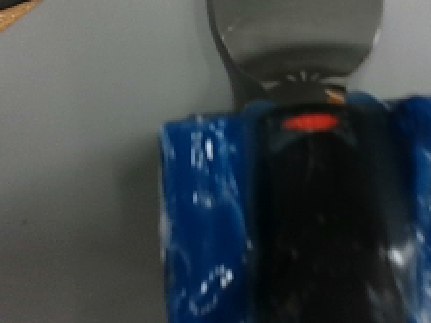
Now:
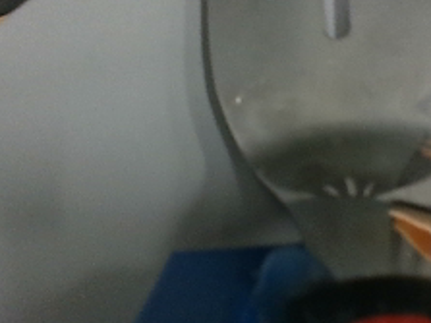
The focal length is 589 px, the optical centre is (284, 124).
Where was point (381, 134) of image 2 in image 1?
[322, 47]
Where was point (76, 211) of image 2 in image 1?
[124, 101]
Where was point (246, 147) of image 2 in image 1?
[235, 58]
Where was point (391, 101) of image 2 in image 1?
[329, 28]
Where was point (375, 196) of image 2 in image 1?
[319, 80]
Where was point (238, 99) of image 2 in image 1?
[230, 28]
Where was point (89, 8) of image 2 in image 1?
out of view
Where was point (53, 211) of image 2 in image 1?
[108, 101]
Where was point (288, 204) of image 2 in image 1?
[264, 88]
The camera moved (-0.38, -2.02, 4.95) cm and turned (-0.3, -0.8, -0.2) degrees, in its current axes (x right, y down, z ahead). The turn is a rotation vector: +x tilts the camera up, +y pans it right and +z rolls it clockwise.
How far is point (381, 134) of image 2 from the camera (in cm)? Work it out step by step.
In image 1: (322, 47)
Lens distortion: small
With the camera's turn undone = (322, 47) rotated by (0.3, 0.8, 0.2) degrees = (331, 44)
Disparity in y = 44 - 134 = -90 px
Pixels from centre = 44 - 124 = -80 px
Depth = (focal length × move down - pixels from centre × move ahead) / disparity = (589 × (-2.02) - (-80) × 4.95) / (-90) = (-1189.78 - (-396)) / (-90) = -793.78 / (-90) = 8.8 cm
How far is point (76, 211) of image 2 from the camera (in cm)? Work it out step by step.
In image 1: (124, 101)
Lens distortion: small
With the camera's turn undone = (124, 101) rotated by (0.3, 0.8, 0.2) degrees = (133, 97)
Disparity in y = 97 - 211 = -114 px
Pixels from centre = 97 - 124 = -27 px
Depth = (focal length × move down - pixels from centre × move ahead) / disparity = (589 × (-2.02) - (-27) × 4.95) / (-114) = (-1189.78 - (-133.65)) / (-114) = -1056.13 / (-114) = 9.3 cm
